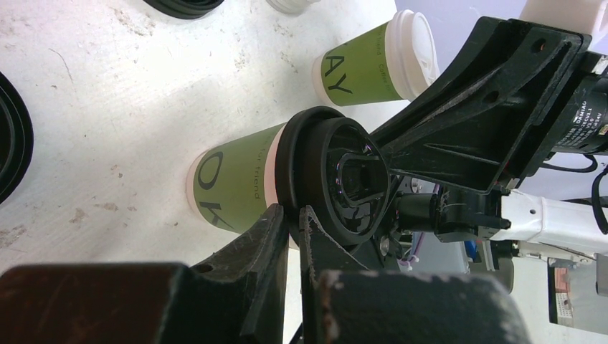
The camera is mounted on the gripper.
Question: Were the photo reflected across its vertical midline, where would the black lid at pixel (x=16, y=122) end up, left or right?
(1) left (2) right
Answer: (2)

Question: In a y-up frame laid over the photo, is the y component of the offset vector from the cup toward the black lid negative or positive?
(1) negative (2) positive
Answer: (1)

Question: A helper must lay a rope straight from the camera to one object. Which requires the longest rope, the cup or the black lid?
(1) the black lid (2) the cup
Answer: (2)

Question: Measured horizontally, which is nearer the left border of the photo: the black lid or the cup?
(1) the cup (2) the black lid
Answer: (2)

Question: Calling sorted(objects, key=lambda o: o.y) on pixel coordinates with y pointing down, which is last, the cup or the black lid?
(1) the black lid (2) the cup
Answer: (1)

